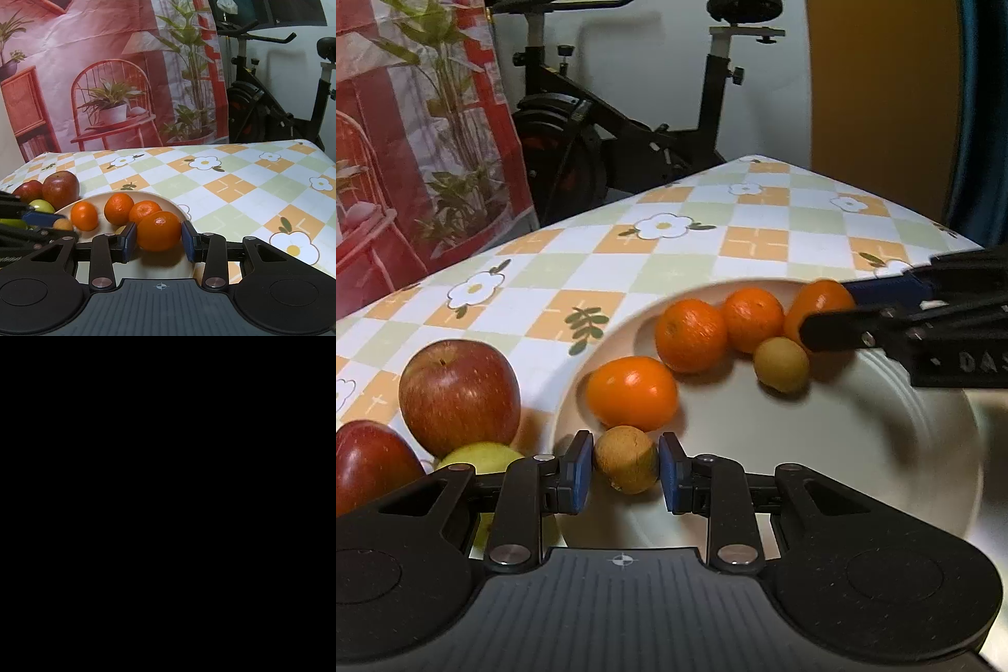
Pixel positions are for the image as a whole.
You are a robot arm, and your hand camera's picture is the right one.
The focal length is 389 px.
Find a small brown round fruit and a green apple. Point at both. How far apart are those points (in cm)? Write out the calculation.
Small brown round fruit: pixel (626, 460), depth ≈ 14.4 cm
Green apple: pixel (484, 458), depth ≈ 14.3 cm
Offset across the image ≈ 5.6 cm
Depth offset = 14.4 - 14.3 = 0.1 cm
Distance = √(offset across the image² + depth offset²) = √(5.6² + 0.1²) = 5.6 cm
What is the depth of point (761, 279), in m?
0.22
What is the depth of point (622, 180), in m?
1.21
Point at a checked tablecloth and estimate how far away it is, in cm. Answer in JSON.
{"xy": [683, 248], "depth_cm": 31.3}
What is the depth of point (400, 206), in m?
0.78
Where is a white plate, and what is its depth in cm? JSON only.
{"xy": [864, 455], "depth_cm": 15.1}
